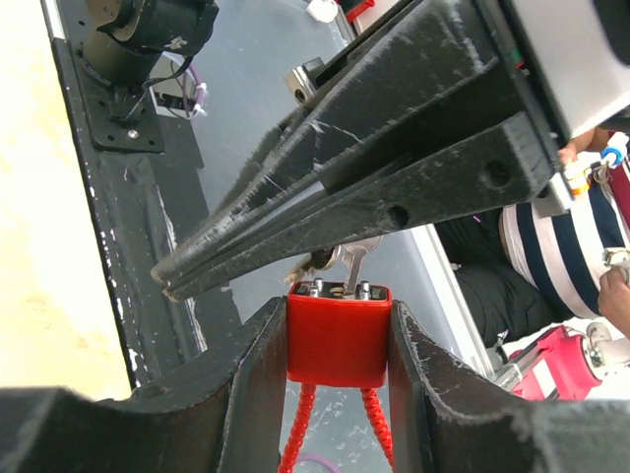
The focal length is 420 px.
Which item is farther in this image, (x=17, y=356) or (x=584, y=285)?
(x=584, y=285)

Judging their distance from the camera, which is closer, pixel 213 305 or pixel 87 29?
pixel 213 305

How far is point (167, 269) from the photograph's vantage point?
142mm

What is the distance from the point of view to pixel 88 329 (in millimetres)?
364

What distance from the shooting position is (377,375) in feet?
0.267

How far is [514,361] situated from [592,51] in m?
0.787

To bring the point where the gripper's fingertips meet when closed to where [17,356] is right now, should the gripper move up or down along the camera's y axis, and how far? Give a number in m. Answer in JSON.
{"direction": "down", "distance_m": 0.061}

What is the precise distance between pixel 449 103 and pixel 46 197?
0.385m

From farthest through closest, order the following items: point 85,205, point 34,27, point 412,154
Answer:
point 34,27 > point 85,205 > point 412,154

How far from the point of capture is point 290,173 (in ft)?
0.423

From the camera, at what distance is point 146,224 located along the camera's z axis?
43.2cm

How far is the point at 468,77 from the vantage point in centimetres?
10.1

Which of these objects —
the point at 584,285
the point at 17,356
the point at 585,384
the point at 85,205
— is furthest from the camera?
the point at 584,285

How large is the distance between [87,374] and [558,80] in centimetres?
37.6

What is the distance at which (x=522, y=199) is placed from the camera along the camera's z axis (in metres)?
0.107

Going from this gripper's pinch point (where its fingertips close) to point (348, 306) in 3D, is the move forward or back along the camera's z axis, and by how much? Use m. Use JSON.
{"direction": "back", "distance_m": 0.018}

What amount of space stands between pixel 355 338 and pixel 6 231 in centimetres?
36.0

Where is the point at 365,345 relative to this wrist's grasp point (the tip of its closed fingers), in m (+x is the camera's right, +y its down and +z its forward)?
(0.003, 0.000, -0.049)

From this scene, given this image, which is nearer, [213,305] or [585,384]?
[213,305]

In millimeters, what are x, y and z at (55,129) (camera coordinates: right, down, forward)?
(-240, -100, 421)

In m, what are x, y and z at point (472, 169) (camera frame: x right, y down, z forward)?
(0.042, -0.018, 0.109)

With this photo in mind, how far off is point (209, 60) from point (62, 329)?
1.305 feet

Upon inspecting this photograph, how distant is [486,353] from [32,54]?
772 millimetres

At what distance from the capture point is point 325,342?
10.6 cm

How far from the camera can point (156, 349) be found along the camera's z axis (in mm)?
387

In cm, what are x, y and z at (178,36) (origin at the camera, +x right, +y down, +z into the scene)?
(-12.4, -18.4, 40.5)

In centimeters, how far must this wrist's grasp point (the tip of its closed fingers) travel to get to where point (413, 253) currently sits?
60.5
